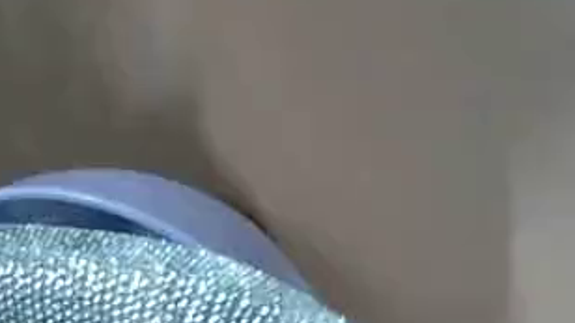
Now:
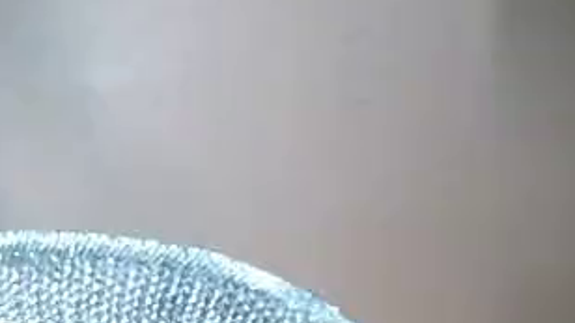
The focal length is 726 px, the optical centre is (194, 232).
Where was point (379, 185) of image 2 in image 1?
out of view
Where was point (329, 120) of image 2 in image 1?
out of view
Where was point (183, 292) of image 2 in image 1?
moved
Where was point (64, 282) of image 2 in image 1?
moved
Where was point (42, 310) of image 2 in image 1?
moved
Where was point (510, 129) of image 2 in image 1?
out of view
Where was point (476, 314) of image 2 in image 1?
out of view
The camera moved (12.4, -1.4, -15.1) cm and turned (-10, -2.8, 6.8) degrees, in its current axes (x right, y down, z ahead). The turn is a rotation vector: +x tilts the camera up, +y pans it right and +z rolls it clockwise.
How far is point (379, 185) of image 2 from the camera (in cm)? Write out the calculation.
In image 1: out of view, so can't triangulate
Depth ≈ 30.7 cm
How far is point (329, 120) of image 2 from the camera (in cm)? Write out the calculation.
In image 1: out of view, so can't triangulate
Depth ≈ 29.4 cm
